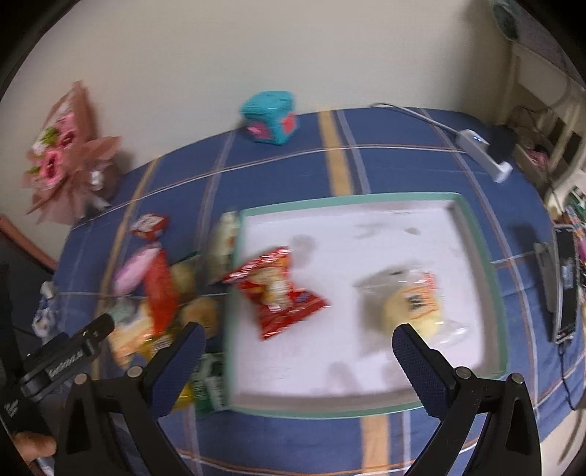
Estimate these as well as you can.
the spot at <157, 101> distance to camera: 34.8 centimeters
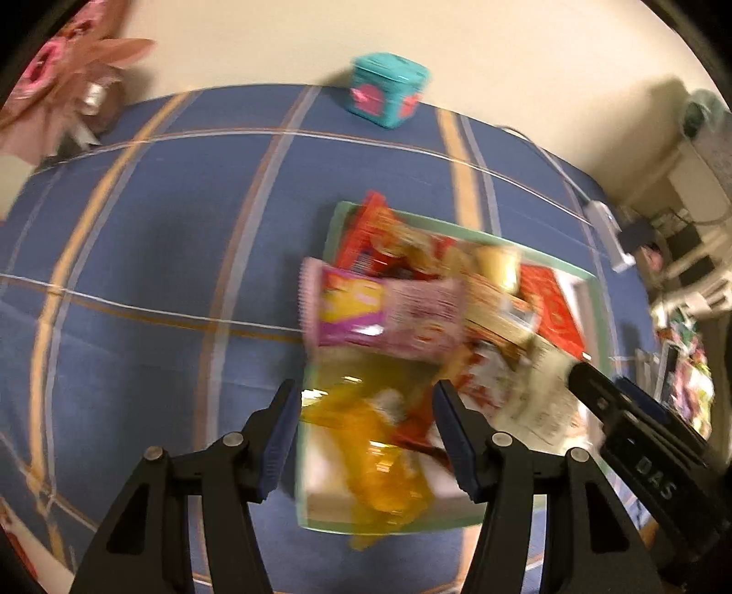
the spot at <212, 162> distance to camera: 24.0 centimeters
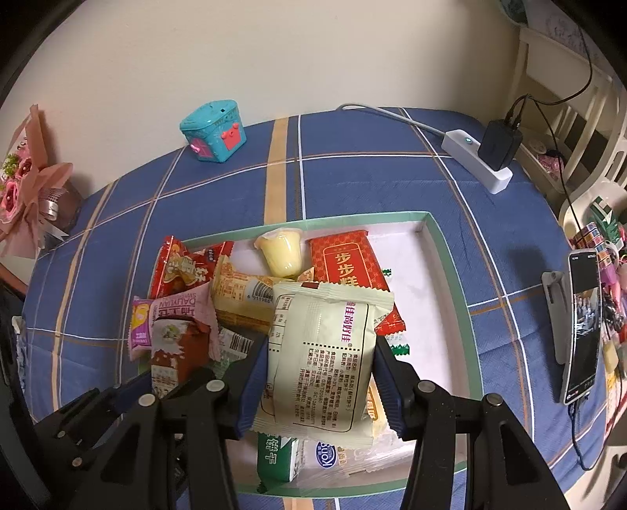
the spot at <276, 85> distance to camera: 32.6 centimeters
